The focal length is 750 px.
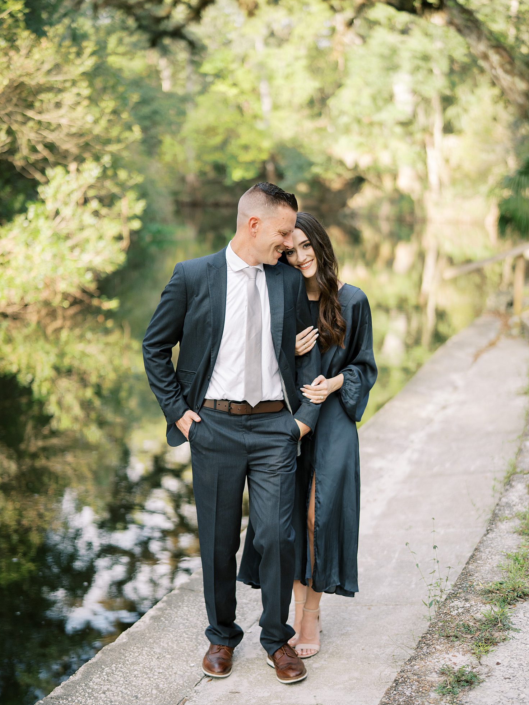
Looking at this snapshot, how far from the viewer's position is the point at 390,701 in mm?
2498

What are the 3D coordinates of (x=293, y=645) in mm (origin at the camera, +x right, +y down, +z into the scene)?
(140, 1431, 3667)

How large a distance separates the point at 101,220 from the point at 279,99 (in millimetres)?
36634

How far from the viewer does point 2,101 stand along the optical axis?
12.0 metres

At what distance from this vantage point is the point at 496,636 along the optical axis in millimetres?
2852

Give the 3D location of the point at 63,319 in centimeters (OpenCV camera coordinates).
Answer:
(-391, -64, 1458)

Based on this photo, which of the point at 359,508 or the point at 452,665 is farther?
the point at 359,508

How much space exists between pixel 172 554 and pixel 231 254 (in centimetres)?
336

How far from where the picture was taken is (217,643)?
3524 millimetres

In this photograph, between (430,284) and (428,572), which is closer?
(428,572)

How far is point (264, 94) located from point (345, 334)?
165 ft

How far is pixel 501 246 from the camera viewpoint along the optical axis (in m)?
31.4

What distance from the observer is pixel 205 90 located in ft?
180

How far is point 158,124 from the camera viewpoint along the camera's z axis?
26.5 m

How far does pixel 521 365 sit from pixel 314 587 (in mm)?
7815

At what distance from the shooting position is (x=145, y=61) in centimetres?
3729

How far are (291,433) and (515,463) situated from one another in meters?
2.22

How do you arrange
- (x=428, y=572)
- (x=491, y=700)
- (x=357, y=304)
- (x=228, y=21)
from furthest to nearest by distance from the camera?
(x=228, y=21) > (x=428, y=572) > (x=357, y=304) > (x=491, y=700)

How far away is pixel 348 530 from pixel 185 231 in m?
30.5

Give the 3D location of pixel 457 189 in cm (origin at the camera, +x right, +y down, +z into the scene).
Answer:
(1138, -961, 4419)

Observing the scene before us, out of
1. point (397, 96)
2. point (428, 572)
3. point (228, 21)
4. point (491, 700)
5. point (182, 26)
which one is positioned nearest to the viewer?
point (491, 700)

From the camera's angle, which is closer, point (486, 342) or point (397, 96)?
point (486, 342)

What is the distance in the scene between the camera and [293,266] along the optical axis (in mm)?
3384
